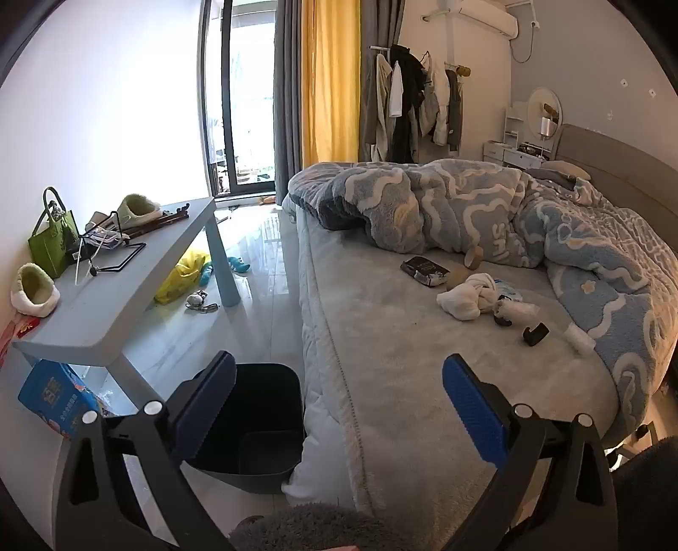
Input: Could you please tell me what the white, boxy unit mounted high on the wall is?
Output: It is a wall-mounted air conditioner.
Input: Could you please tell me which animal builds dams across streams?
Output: The beaver
Input: Looking at this photo, would you say the dark bin at pixel x=250, y=428 is nearer to the camera than the grey low table at pixel x=123, y=280?
Output: no
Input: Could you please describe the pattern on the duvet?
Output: Pale wavy lines on greyish blue
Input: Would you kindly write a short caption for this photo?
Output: A robot gripper reaches into a lived-in bedroom with a rumpled bed and a cluttered table.
Input: What distance is the yellow plastic bag at pixel x=182, y=276 from the camera at? (in millimeters) No need to be exact. Just the number.
Output: 1077
Input: Check the photo: how much farther is the spot at pixel x=473, y=257 than the grey bed at pixel x=382, y=339? (in millimeters) No need to be exact. Just the number.
Output: 140
